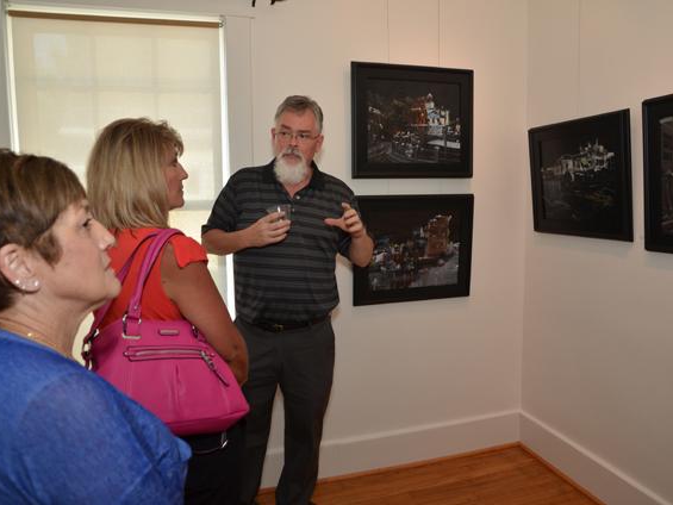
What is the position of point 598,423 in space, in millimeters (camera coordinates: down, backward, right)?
(916, -2775, 1404)

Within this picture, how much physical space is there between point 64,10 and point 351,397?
96.8 inches

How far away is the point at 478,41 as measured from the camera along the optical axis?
3.10 meters

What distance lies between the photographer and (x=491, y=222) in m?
3.26

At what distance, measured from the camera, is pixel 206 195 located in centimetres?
281

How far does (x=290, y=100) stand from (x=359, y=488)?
212cm

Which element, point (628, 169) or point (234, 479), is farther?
point (628, 169)

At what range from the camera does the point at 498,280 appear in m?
3.32

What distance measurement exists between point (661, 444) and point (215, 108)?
2731 mm

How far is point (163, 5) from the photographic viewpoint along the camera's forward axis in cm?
256

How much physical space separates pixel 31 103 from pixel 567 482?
3.43 metres

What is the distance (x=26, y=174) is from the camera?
86cm

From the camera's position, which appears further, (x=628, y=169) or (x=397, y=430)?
(x=397, y=430)

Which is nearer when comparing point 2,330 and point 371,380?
point 2,330

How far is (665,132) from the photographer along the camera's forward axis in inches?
88.2

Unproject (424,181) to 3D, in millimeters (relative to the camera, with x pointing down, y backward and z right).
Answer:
(-417, -3076, 519)

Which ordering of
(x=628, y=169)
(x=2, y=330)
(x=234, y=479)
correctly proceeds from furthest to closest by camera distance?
(x=628, y=169) > (x=234, y=479) > (x=2, y=330)

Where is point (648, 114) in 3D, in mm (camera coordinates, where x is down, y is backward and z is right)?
(-613, -2303, 1391)

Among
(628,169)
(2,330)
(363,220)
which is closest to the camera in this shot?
(2,330)

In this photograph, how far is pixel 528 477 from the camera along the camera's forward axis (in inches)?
119

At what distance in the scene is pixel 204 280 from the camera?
4.49 feet

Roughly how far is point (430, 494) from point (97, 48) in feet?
9.43

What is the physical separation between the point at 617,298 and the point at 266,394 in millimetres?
1815
